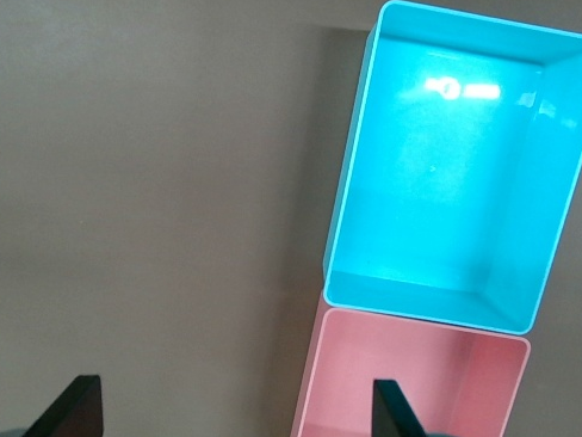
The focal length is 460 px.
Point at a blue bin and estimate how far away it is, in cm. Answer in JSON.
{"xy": [476, 108], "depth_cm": 56.6}
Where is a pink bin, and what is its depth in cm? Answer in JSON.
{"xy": [457, 374], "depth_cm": 63.3}
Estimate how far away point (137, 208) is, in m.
0.588
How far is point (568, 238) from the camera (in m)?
0.597
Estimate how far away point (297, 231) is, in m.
0.595
